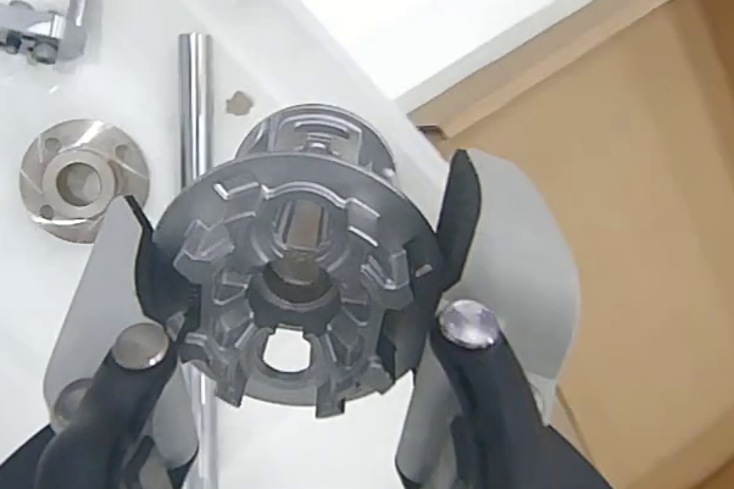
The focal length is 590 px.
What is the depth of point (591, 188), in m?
0.34
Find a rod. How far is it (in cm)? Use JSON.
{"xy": [193, 115], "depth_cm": 28.0}
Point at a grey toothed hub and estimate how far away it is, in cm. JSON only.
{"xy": [288, 210], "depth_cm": 11.0}
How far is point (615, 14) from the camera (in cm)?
25.6
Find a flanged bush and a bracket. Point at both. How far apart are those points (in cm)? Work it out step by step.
Flanged bush: at (83, 179), depth ≈ 26.7 cm
Bracket: at (33, 24), depth ≈ 24.8 cm
Difference across the image ≈ 6.8 cm
Depth difference = 26.7 - 24.8 = 1.9 cm
Straight-line distance = √(difference across the image² + depth difference²) = √(6.8² + 1.9²) = 7.1 cm
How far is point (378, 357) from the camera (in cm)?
11.6
